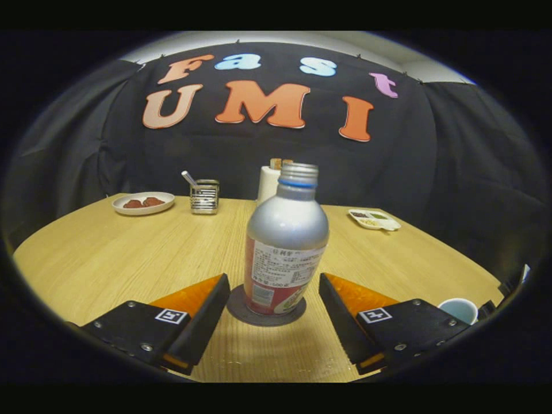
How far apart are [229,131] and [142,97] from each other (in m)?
0.589

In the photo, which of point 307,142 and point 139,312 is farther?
point 307,142

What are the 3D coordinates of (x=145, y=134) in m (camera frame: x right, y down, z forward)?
(-0.646, -0.427, 0.712)

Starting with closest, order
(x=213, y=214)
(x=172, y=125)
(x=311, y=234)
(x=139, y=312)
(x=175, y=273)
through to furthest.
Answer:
(x=139, y=312), (x=311, y=234), (x=175, y=273), (x=213, y=214), (x=172, y=125)

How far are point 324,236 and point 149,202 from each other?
553 mm

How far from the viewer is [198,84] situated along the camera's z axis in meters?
0.651

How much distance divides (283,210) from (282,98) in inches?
31.79

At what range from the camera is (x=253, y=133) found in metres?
0.765

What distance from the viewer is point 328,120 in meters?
0.759

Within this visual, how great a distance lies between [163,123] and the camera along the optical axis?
70.5 centimetres

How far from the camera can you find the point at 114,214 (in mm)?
393

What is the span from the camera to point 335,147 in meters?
0.803

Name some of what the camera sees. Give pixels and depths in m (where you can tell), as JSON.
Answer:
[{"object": "white cylinder", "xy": [269, 183]}, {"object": "small divided dish", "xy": [375, 219]}, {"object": "wooden table", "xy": [98, 259]}, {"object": "dark round coaster", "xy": [266, 321]}, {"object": "bottle", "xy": [286, 241], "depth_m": 0.133}, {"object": "pale blue cup", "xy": [460, 309]}]

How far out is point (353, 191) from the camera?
874 millimetres

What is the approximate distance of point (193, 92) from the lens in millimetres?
663

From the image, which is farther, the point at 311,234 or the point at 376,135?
the point at 376,135

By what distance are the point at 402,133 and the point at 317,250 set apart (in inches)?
40.94

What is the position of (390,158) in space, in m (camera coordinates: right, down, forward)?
(0.591, -0.290, 0.819)
